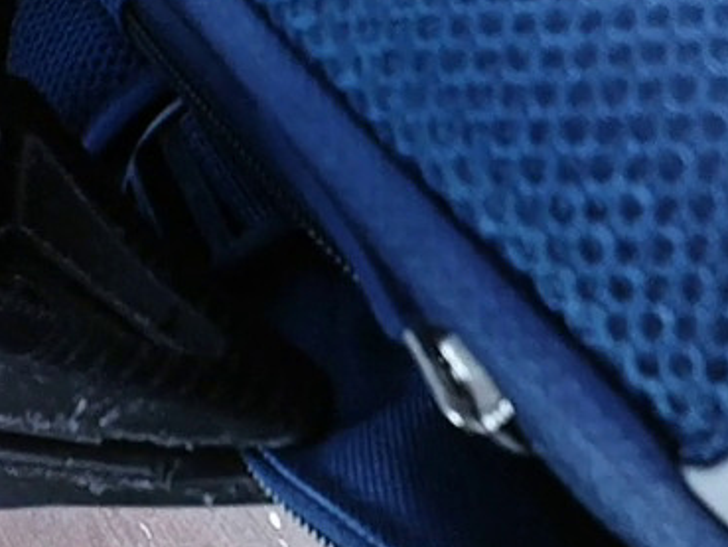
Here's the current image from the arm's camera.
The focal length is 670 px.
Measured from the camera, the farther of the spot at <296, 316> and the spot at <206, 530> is the spot at <206, 530>.
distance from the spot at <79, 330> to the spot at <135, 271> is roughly 19 mm
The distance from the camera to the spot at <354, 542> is 72 mm.
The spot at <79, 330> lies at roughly 72 mm from the camera.
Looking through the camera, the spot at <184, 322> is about 87 mm away.
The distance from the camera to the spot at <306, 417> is 82 mm.
